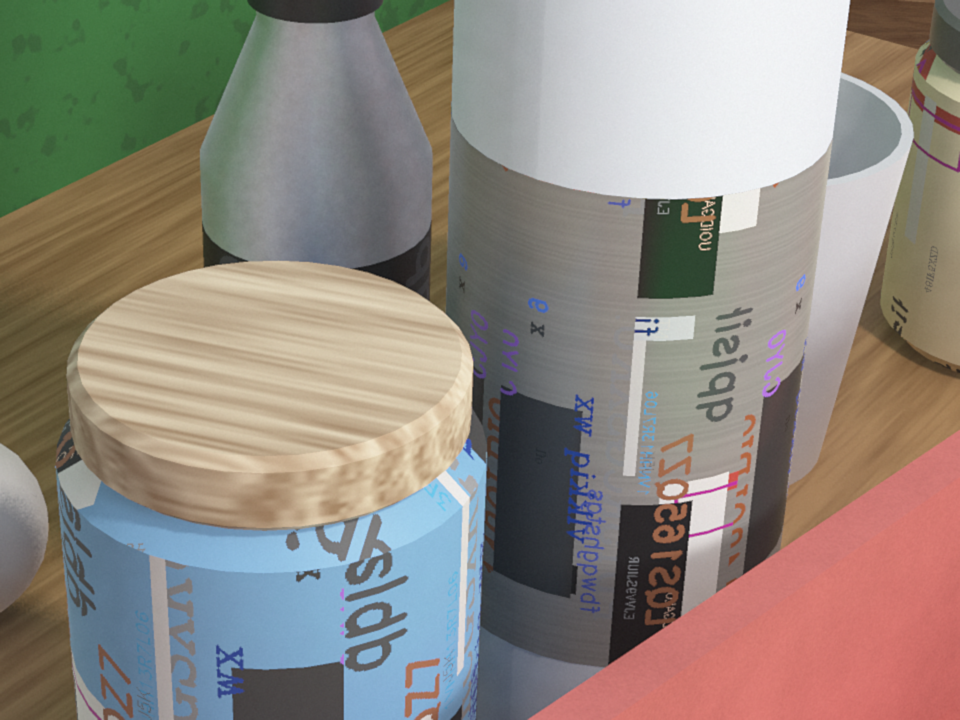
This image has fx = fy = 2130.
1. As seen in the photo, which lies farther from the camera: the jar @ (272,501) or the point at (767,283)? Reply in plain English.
From the camera's viewpoint, the farther of the jar @ (272,501) and the point at (767,283) is the point at (767,283).
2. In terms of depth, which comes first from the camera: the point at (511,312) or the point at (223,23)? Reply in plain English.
From the camera's viewpoint, the closer of the point at (511,312) and the point at (223,23) is the point at (511,312).
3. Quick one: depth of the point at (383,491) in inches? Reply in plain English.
The camera is separated from the point at (383,491) by 14.2 in.
